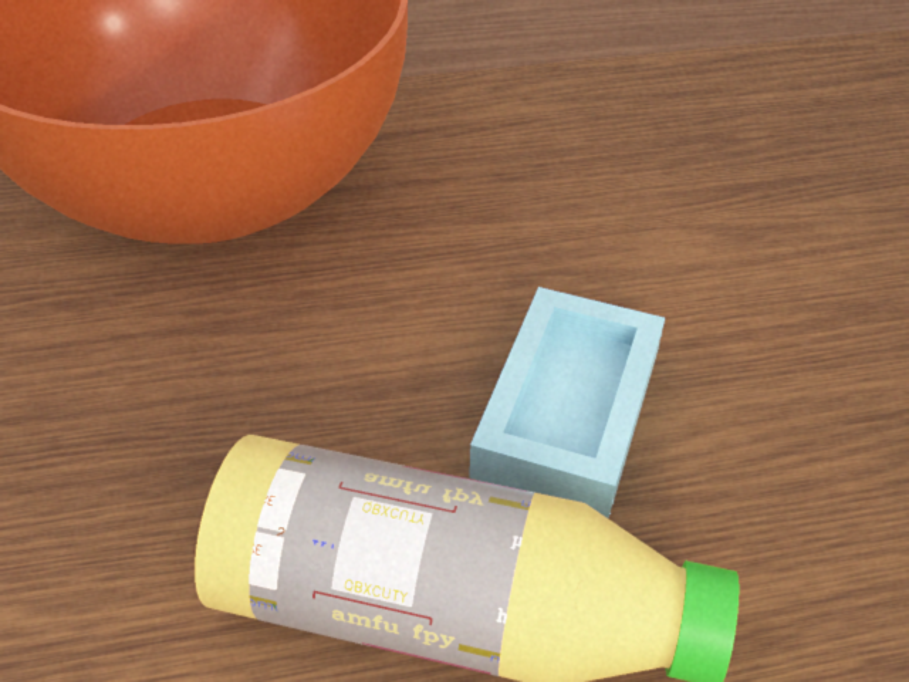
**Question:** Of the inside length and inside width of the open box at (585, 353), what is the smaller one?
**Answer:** 3.0 centimetres

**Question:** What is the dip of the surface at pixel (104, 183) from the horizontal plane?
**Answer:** 80 degrees

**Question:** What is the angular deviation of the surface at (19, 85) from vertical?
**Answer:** 30 degrees

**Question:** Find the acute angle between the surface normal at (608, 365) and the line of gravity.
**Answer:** 0 degrees

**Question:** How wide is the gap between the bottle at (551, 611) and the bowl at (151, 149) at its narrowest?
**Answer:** 9.6 centimetres

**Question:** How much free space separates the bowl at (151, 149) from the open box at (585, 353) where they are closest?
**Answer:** 8.5 centimetres

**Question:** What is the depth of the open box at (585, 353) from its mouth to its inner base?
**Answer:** 0.9 centimetres

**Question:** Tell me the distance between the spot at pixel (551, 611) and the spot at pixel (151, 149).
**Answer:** 19.2 centimetres

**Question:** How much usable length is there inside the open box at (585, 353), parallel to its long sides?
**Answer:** 6.0 centimetres

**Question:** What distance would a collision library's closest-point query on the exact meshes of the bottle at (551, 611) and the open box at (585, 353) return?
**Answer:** 2.1 centimetres

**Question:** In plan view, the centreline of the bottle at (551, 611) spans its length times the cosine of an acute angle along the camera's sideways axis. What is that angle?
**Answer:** 14 degrees

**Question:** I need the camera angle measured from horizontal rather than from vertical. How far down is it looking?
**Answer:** 46 degrees

